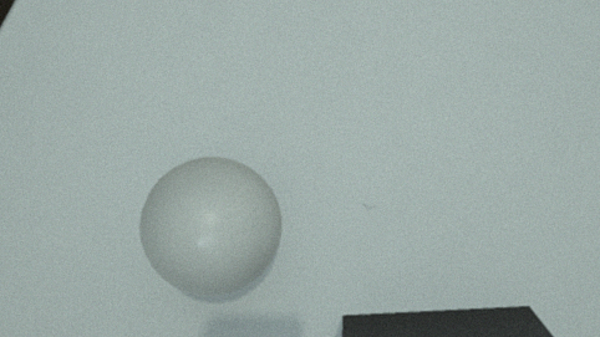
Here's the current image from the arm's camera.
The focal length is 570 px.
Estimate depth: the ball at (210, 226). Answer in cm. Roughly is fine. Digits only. 16
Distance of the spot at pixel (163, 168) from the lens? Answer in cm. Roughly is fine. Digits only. 20
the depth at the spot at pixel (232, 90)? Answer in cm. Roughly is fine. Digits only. 19
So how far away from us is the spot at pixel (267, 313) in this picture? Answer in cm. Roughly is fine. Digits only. 21
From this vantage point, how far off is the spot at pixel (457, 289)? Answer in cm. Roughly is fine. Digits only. 20
